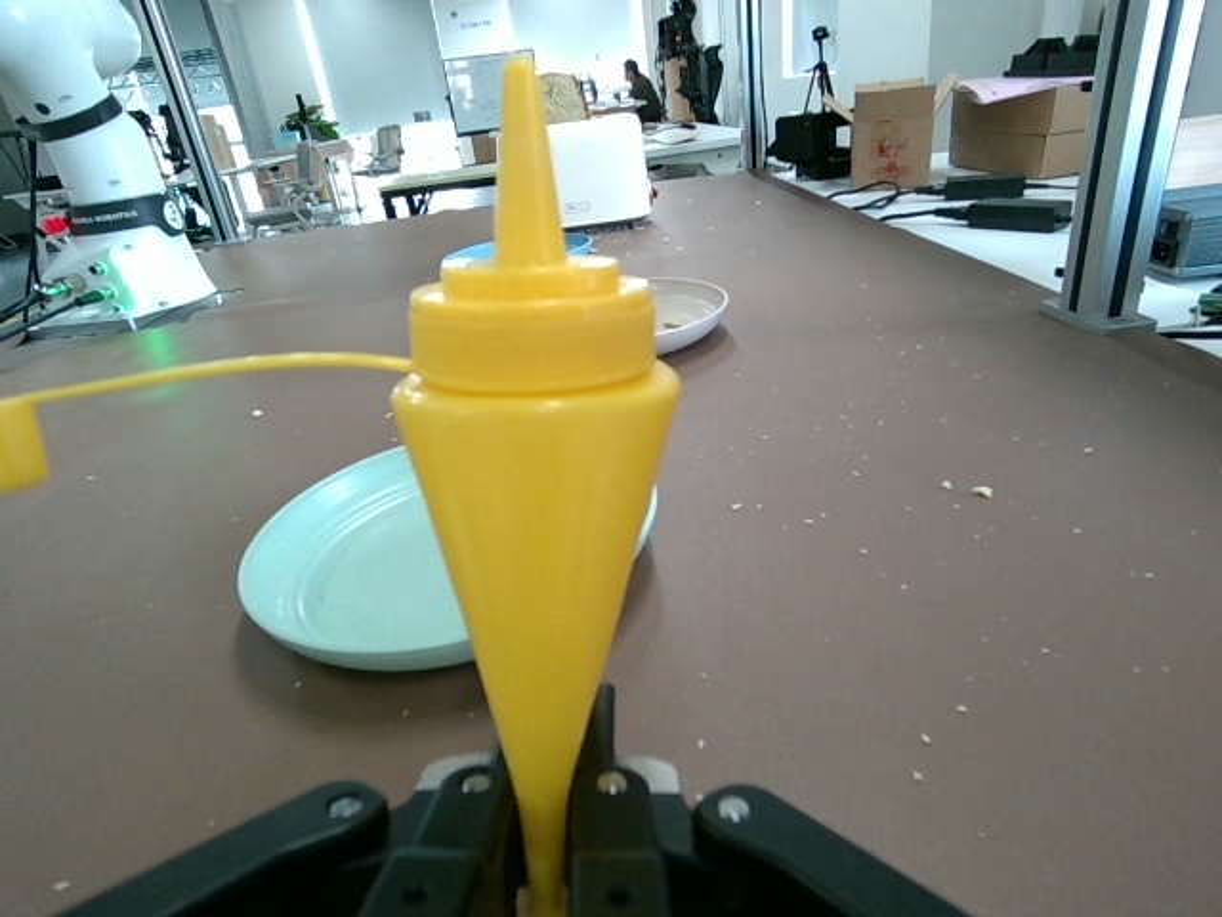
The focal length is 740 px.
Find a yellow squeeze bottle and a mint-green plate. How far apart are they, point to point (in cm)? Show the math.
Yellow squeeze bottle: pixel (537, 400), depth ≈ 8.8 cm
Mint-green plate: pixel (340, 577), depth ≈ 36.1 cm
Offset across the image ≈ 14.1 cm
Depth offset = 36.1 - 8.8 = 27.3 cm
Distance = √(offset across the image² + depth offset²) = √(14.1² + 27.3²) = 30.7 cm
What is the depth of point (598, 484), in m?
0.092
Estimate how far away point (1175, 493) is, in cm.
35.1
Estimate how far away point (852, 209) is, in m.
1.123
